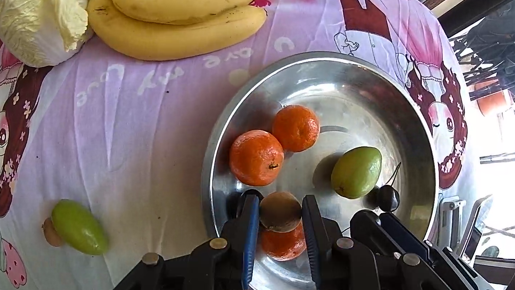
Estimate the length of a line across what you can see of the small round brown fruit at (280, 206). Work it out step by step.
Real size ≈ 2.4 cm
Edge pixels: (280, 191), (280, 232)
Size in pixels = 232 - 191 = 41 px
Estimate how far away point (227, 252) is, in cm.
7.5
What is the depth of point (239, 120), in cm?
15.5
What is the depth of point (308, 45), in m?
0.207
